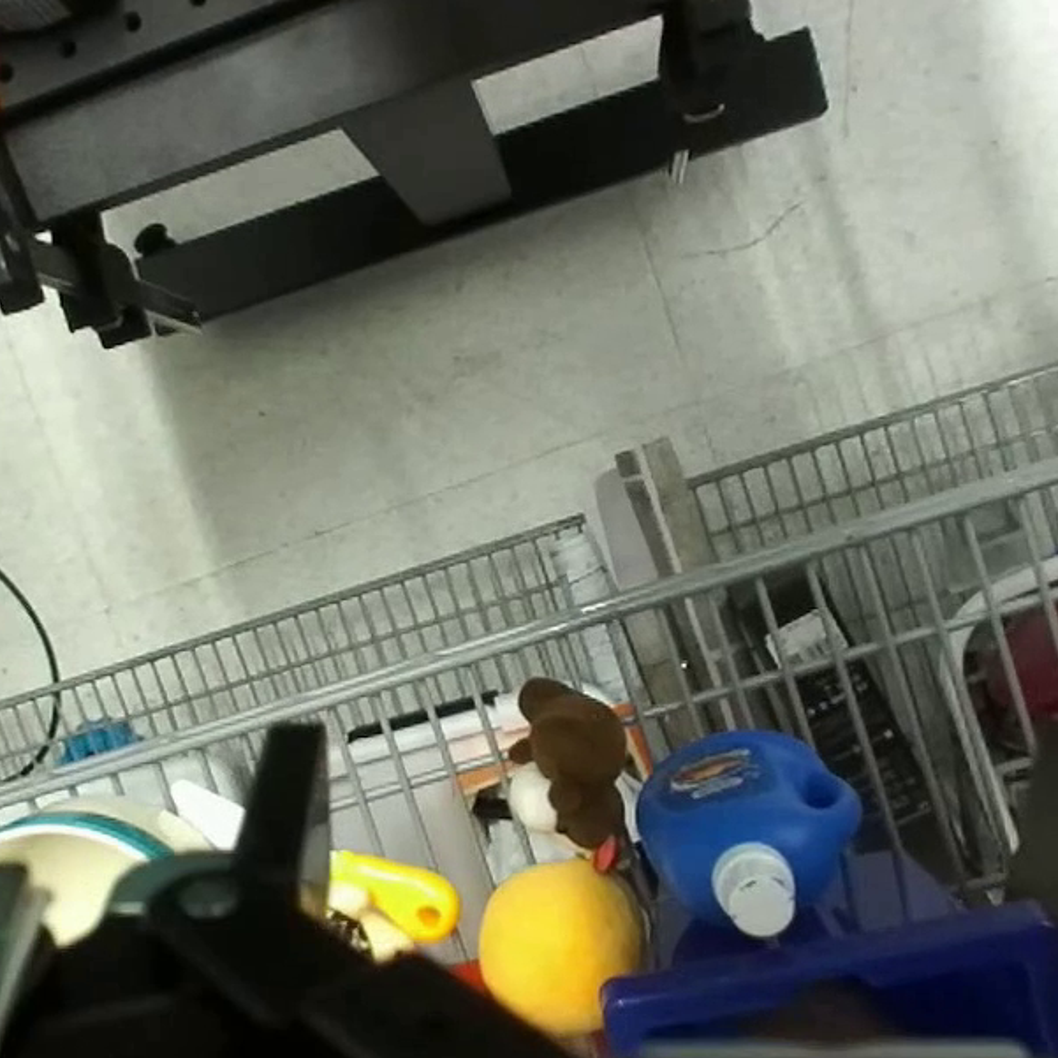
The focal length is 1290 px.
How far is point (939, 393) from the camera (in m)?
1.160
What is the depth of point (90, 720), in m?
1.254
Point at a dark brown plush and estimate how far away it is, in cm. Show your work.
Position in the image: (576, 742)
Endpoints: (565, 835), (573, 691)
Span in the image = √((573 − 565)² + (835 − 691)²) = 144 px
Actual span ≈ 5.5 cm
Distance = focal length × actual span / span in the image = 1290 × 5.5 / 144 = 49.3 cm
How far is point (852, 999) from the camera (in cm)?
38.7
